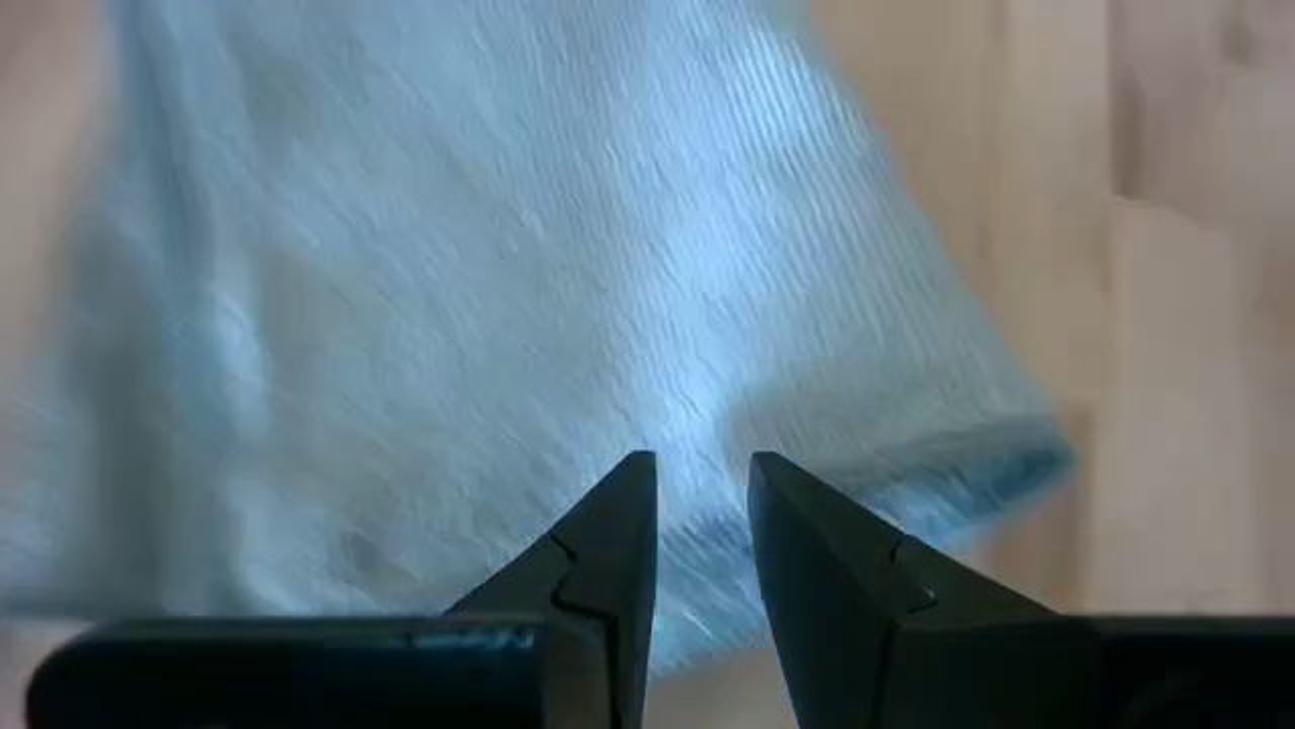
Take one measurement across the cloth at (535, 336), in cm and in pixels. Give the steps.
Physical size ≈ 21.3 cm
Endpoints: (49, 336), (994, 336)
Size in the image = 994 - 49 = 945 px
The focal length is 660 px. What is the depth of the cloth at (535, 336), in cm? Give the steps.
Distance from the camera = focal length * physical size / size in the image = 660 * 21.3 / 945 = 14.9 cm
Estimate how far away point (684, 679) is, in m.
0.132
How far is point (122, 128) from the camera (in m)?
0.137
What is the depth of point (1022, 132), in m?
0.196
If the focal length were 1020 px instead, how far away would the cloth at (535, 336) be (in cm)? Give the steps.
Distance from the camera = focal length * physical size / size in the image = 1020 * 21.3 / 945 = 23.0 cm
